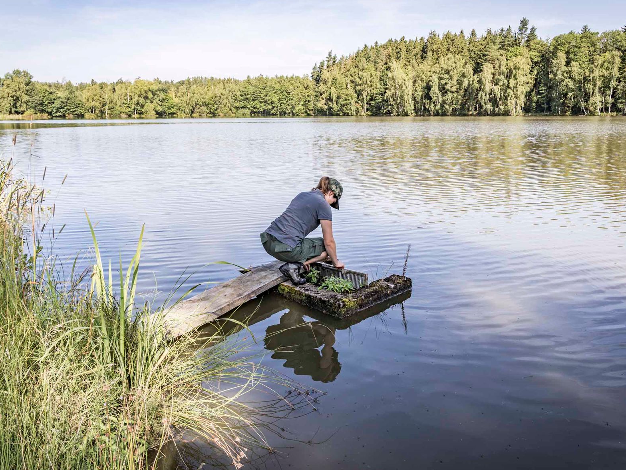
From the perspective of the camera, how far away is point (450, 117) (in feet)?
248

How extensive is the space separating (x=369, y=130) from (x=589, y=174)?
3126 centimetres

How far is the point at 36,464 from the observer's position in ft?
8.30

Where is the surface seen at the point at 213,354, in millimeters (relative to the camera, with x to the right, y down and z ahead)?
(-834, 999, 4262)

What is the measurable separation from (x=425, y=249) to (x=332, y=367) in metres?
4.38

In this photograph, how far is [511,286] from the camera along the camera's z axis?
6901 mm

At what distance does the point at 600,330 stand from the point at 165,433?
4.62 metres

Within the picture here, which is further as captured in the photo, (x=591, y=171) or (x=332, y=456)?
(x=591, y=171)

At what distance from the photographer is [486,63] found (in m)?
78.1

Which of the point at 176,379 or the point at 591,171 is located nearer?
the point at 176,379

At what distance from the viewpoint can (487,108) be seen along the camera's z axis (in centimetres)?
7496

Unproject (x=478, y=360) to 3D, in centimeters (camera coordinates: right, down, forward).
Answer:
(158, 119, 485)

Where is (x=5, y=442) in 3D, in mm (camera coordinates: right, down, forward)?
(-1579, 1064, 2610)

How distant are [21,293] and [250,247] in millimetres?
5377

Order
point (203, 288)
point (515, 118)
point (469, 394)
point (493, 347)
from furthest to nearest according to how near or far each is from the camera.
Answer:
point (515, 118) → point (203, 288) → point (493, 347) → point (469, 394)

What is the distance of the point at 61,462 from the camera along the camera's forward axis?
2575 mm

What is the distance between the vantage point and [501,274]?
740cm

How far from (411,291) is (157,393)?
4.11 meters

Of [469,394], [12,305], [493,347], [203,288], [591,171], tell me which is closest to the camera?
[12,305]

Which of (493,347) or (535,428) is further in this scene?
(493,347)

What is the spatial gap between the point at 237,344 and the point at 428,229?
572 centimetres

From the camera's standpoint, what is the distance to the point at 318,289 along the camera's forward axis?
6.43 meters

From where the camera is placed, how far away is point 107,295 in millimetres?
3746
